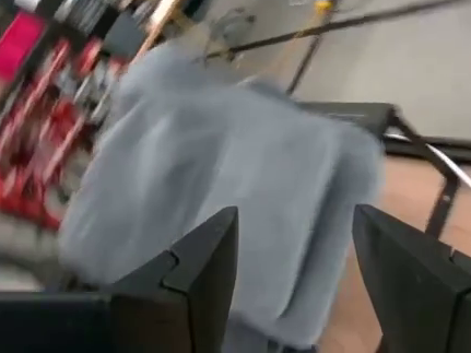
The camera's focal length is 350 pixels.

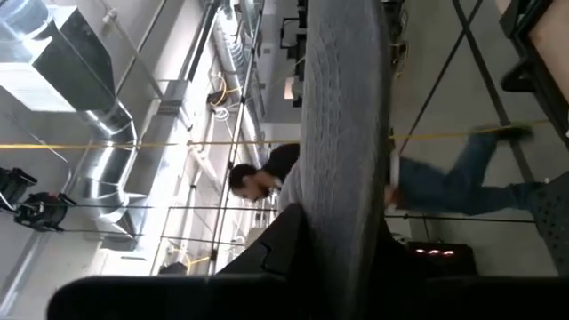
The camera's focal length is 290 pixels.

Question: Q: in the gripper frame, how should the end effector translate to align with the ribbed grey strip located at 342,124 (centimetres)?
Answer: right 0.4 cm, up 4.0 cm

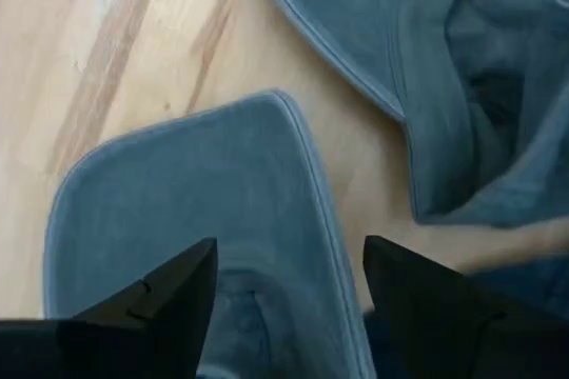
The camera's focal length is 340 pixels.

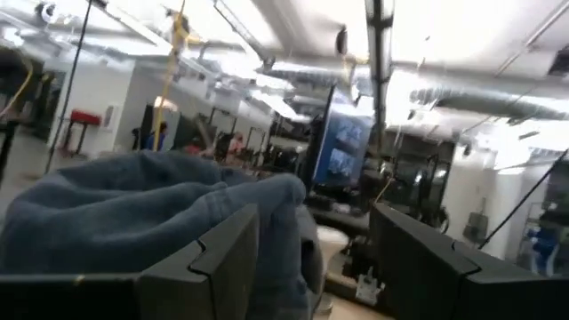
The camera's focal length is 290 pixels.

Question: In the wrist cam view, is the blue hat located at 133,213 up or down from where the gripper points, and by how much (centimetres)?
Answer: down 1.6 cm

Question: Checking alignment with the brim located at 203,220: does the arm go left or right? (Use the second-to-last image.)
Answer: left

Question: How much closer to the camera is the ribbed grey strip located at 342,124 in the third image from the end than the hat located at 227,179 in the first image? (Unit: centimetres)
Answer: 15.6 cm

